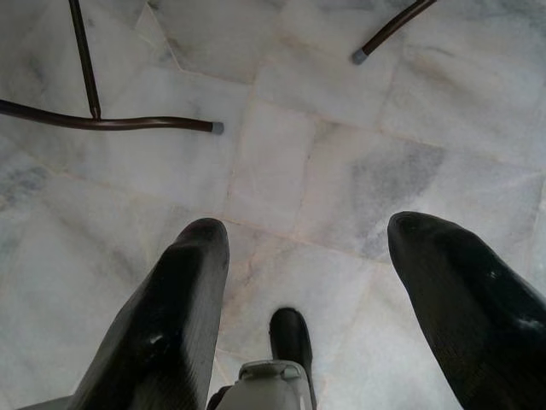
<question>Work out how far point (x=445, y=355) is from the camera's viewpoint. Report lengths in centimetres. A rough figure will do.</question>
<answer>about 7 cm</answer>
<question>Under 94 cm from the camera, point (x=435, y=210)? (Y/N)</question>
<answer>Y</answer>
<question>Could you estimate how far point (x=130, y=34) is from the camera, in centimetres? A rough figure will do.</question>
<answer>about 82 cm</answer>
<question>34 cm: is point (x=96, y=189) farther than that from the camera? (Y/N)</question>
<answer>Y</answer>
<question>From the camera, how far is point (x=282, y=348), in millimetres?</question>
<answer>about 590 mm</answer>
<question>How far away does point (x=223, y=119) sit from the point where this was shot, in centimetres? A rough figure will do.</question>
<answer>about 74 cm</answer>
